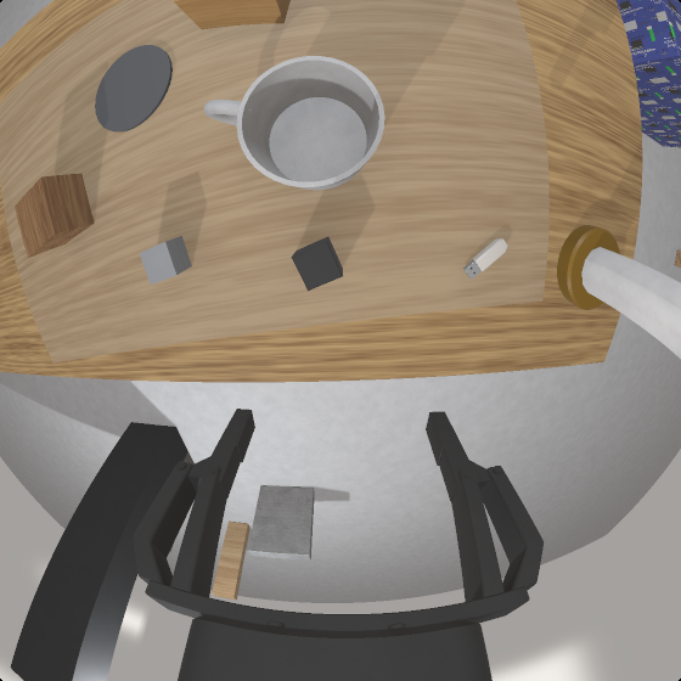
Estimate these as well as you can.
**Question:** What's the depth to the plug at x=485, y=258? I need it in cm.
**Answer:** approximately 23.1 centimeters

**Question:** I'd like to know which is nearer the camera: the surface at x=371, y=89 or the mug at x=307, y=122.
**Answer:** the surface at x=371, y=89

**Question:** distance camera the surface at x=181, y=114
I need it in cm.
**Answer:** approximately 17.6 centimeters

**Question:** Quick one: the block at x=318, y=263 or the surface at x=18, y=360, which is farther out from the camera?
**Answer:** the surface at x=18, y=360

